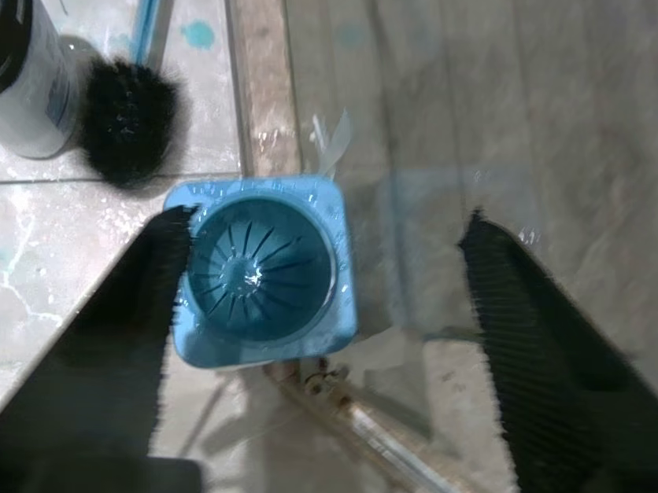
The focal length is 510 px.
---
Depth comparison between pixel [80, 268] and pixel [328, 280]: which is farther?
Pixel [80, 268] is deeper.
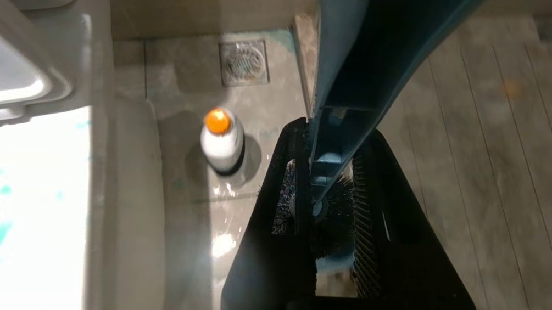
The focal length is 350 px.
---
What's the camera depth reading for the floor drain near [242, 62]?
74.0 centimeters or so.
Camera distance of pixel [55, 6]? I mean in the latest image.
30.1 centimeters, roughly.
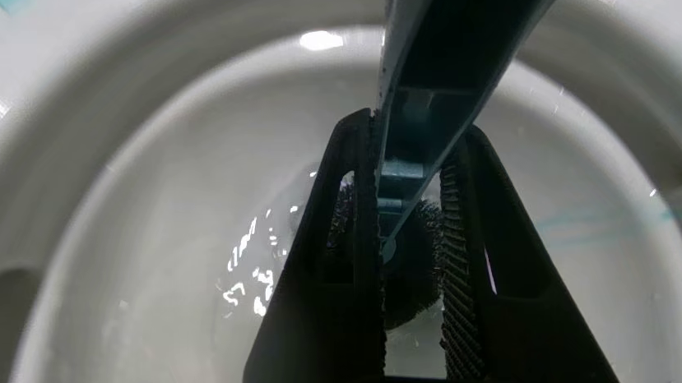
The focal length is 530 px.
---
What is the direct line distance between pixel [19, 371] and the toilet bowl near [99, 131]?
Straight line: 9.9 centimeters.
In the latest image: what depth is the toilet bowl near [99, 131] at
Roughly 22.6 centimeters from the viewpoint.
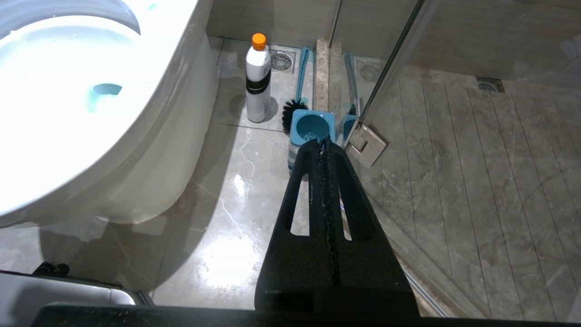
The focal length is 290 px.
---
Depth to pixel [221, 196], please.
Depth: 75.4 centimeters.
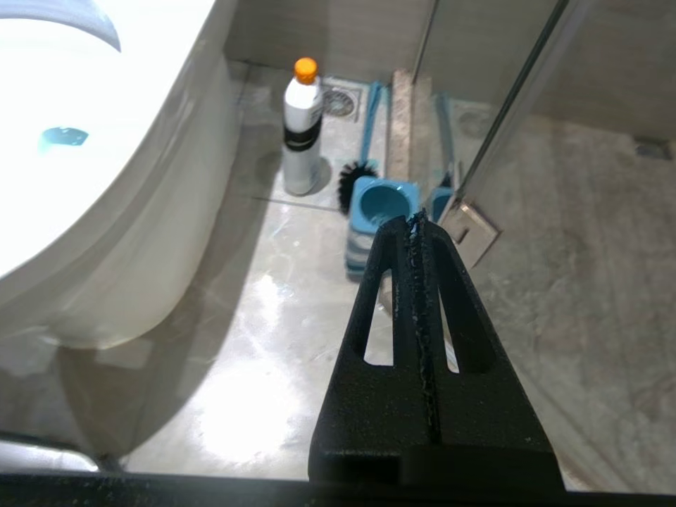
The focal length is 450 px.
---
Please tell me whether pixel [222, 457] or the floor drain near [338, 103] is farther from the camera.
It would be the floor drain near [338, 103].
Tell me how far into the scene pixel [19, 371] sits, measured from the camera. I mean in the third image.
About 20.9 centimeters from the camera.
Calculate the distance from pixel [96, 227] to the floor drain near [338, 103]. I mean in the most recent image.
Somewhere around 68.5 centimeters.
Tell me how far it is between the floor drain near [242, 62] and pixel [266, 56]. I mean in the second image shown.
approx 5.3 centimeters
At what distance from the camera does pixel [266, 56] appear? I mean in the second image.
The depth is 74.6 centimeters.
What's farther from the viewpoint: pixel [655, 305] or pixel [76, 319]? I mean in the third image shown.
Pixel [655, 305] is the more distant one.
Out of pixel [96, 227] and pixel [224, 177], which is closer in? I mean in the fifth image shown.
Pixel [96, 227] is closer.
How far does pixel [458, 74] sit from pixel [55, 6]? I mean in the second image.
Just about 73.5 centimeters.
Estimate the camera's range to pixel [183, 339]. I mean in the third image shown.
Maybe 27.5 centimeters.
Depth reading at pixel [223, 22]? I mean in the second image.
That's 71.7 centimeters.
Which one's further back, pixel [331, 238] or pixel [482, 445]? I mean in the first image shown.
Pixel [482, 445] sits farther back.
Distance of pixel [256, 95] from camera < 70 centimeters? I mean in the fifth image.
Nope.
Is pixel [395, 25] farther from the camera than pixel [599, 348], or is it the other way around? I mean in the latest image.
Pixel [395, 25].
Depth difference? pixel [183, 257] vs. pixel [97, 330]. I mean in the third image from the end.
Pixel [183, 257] is farther by 3.6 centimeters.
